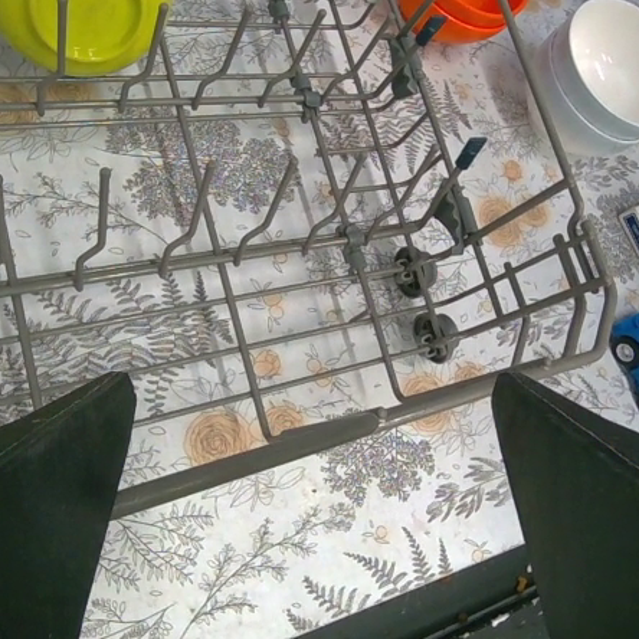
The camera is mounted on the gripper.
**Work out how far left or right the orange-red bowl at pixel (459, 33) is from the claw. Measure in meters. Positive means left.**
-0.108

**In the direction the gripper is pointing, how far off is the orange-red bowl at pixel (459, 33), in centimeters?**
39.3

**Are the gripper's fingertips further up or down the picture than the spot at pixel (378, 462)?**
up

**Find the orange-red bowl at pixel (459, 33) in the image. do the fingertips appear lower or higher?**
lower

